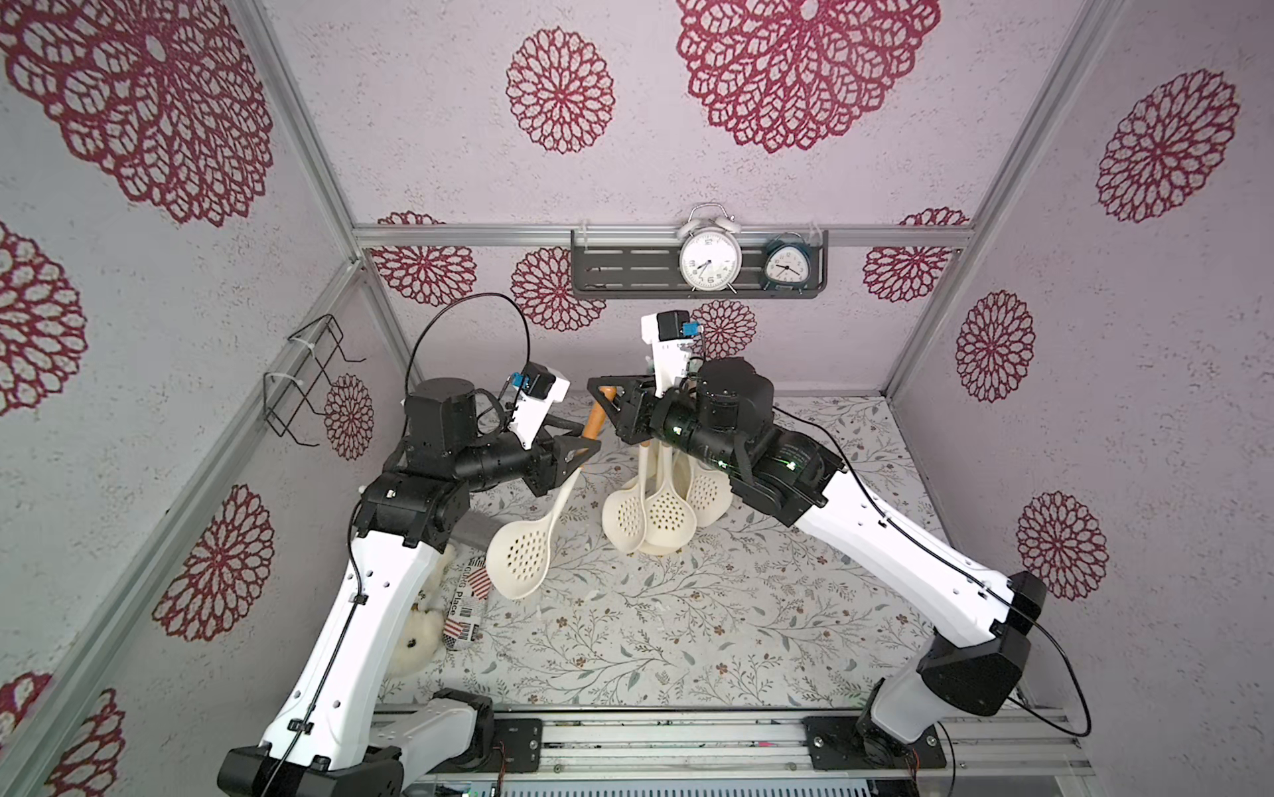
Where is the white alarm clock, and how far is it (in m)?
(711, 255), 0.887 m
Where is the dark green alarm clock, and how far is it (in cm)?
(788, 265), 91.5 cm
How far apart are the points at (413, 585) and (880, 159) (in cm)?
97.3
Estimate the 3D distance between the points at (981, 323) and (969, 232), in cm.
17.6
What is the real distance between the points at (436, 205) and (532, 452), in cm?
62.8
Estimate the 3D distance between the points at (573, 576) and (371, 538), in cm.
53.6
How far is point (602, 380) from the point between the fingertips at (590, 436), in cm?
9.7
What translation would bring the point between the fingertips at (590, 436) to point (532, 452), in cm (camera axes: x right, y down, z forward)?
-5.9, 1.9, -8.6
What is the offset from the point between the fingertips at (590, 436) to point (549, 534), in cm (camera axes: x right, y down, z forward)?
-6.2, 13.7, 4.6
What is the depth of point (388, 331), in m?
1.09
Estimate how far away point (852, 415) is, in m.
1.20
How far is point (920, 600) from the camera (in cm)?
45.4
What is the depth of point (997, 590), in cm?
42.8
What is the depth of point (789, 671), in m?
0.83
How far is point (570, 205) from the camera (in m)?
0.92
